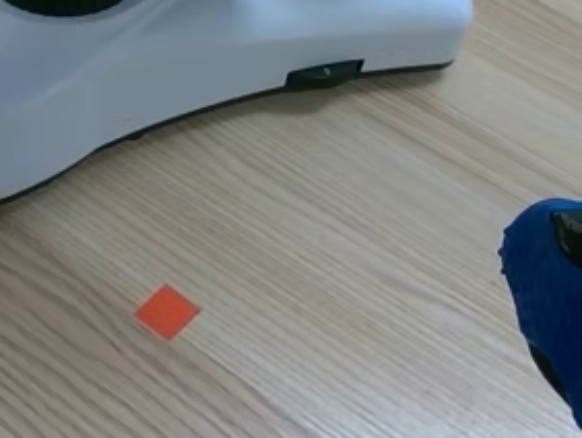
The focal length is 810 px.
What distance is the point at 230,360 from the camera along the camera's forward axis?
0.321 metres

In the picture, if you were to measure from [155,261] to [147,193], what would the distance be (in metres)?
0.037

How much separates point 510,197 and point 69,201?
21.3cm

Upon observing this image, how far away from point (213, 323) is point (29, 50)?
5.11 inches

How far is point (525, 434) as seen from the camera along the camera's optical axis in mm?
328

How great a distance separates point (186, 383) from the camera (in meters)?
0.312

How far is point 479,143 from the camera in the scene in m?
0.423

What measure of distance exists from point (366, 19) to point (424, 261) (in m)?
0.121

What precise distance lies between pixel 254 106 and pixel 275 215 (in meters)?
0.069

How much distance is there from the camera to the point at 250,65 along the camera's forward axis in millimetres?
375

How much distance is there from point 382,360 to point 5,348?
0.150 m

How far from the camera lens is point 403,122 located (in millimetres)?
421

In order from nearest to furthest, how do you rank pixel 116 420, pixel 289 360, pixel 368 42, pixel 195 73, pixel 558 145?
pixel 116 420 < pixel 289 360 < pixel 195 73 < pixel 368 42 < pixel 558 145

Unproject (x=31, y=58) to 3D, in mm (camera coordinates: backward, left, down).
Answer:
(-306, 100, -62)

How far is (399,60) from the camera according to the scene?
1.384 feet

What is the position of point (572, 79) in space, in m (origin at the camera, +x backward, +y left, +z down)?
(-0.471, -0.162, -0.080)

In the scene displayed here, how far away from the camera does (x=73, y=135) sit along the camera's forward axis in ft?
1.081

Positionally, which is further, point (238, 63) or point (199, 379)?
point (238, 63)

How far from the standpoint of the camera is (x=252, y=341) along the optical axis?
32.9 cm

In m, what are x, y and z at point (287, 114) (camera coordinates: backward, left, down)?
(-0.409, 0.002, -0.053)

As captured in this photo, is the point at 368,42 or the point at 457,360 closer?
the point at 457,360

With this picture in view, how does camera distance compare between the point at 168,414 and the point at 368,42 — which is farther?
the point at 368,42

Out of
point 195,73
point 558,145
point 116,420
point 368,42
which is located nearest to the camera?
point 116,420
